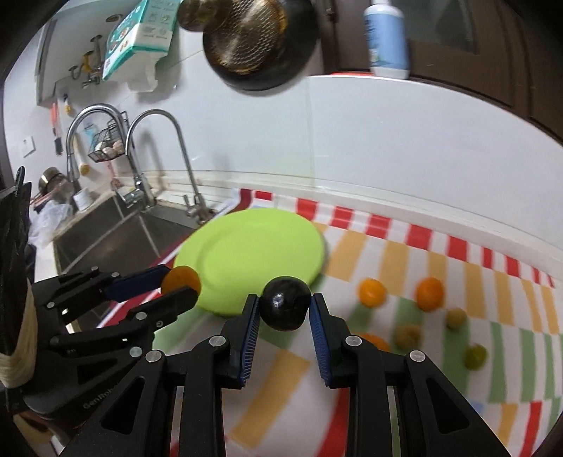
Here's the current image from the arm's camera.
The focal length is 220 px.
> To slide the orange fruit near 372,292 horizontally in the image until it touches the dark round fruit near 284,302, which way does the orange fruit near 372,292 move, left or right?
Left
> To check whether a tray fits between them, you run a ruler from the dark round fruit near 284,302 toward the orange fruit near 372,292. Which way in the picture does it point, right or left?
Right
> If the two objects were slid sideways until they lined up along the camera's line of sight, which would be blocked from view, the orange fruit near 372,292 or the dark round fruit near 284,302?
The orange fruit
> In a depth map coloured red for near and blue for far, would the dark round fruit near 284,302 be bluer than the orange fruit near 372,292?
No
